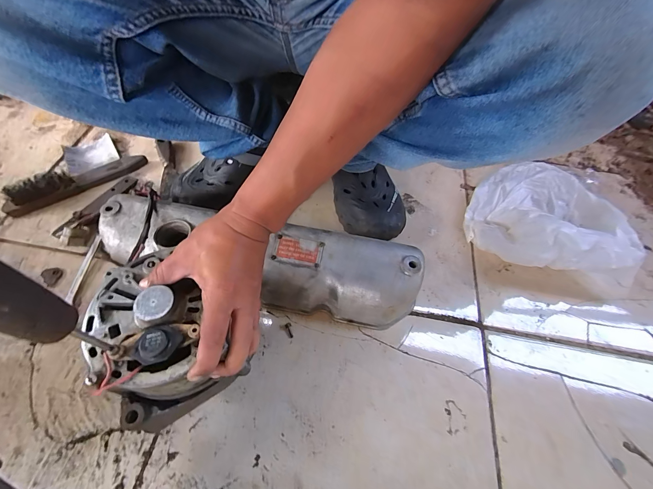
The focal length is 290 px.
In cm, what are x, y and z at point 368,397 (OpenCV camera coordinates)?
(5.4, 19.8, 38.1)

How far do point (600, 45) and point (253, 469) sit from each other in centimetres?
47.1

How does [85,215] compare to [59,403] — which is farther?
[85,215]

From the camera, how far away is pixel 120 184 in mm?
552

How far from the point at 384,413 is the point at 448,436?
0.08 m

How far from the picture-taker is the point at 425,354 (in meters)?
0.42

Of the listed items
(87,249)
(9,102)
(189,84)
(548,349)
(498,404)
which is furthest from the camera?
(9,102)

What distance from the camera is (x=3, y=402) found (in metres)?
0.36

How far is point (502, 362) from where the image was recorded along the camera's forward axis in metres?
0.42

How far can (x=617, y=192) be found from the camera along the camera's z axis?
595 mm

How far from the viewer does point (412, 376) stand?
398 mm

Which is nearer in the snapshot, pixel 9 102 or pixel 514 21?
pixel 514 21

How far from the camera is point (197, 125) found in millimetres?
379

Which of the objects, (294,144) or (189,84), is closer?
(294,144)

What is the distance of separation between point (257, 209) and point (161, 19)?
0.20 meters

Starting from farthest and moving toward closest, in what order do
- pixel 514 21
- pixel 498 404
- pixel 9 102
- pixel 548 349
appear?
1. pixel 9 102
2. pixel 548 349
3. pixel 498 404
4. pixel 514 21

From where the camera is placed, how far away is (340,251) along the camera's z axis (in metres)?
0.41

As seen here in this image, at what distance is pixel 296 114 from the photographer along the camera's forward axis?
0.790ft

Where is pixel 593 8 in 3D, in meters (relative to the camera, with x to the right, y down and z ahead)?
(0.146, -0.130, 0.161)

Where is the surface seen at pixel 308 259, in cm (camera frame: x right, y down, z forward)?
(-2.5, 2.1, 40.3)

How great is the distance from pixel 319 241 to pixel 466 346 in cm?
26.1

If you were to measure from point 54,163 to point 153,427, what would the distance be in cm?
58.9

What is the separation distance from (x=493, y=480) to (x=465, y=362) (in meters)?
0.13
